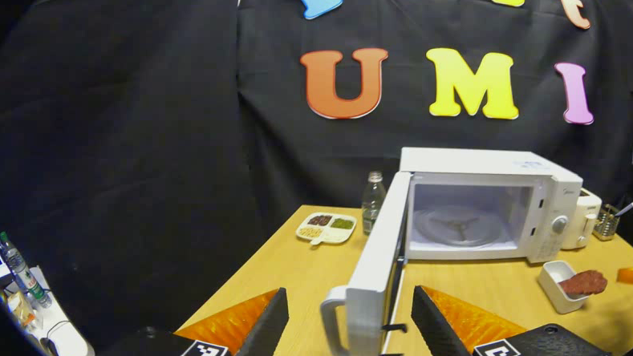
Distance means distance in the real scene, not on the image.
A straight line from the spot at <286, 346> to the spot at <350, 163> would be 668mm long.
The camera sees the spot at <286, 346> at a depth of 311mm.
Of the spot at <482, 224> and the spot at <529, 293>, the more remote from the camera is the spot at <482, 224>.
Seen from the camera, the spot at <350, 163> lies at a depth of 855mm.
